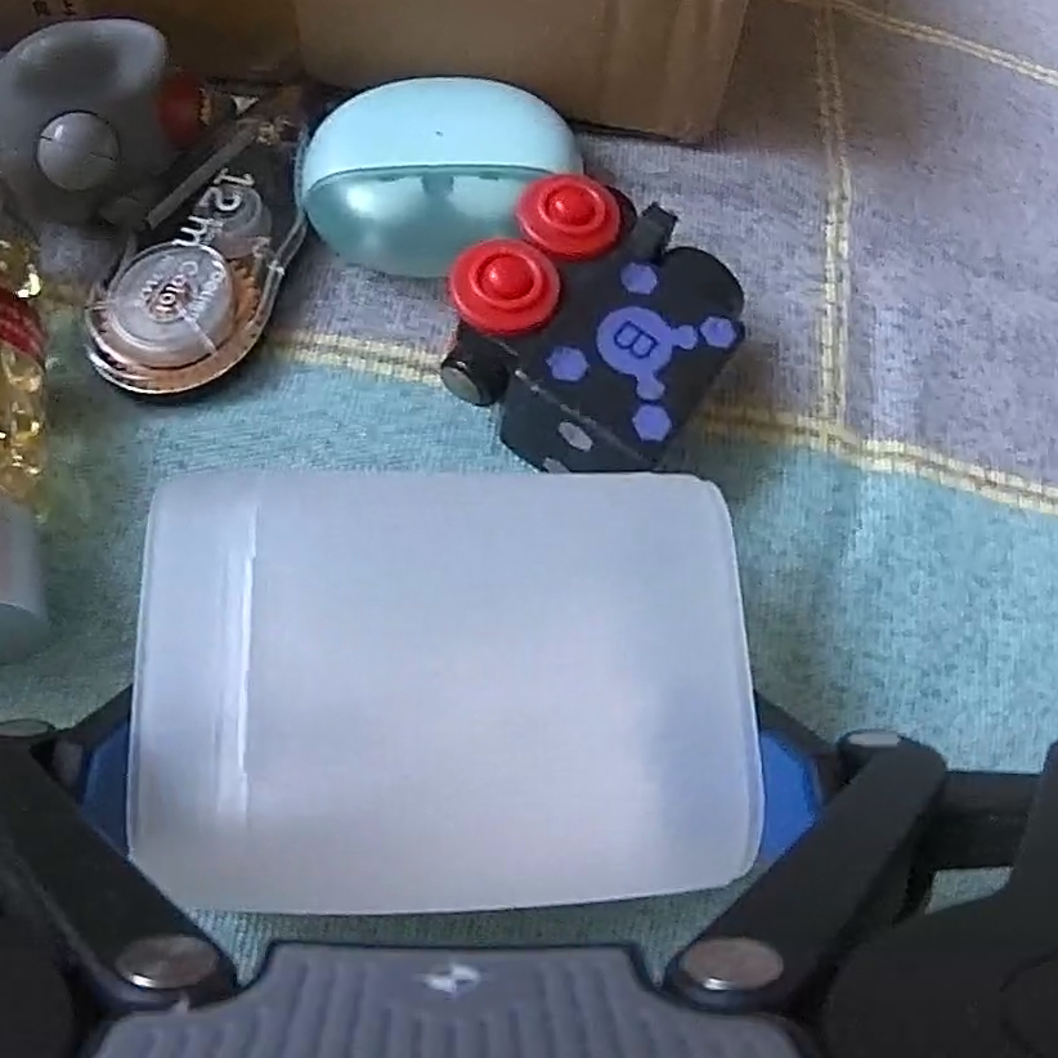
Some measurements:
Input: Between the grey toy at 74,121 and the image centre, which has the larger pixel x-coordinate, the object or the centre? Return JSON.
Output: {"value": "the centre"}
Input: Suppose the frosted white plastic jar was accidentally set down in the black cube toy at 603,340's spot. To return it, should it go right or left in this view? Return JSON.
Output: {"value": "left"}
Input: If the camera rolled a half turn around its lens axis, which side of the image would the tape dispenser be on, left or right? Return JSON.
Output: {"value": "right"}
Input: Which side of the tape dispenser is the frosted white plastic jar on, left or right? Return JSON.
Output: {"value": "right"}
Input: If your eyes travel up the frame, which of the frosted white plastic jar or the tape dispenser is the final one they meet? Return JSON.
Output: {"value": "the tape dispenser"}
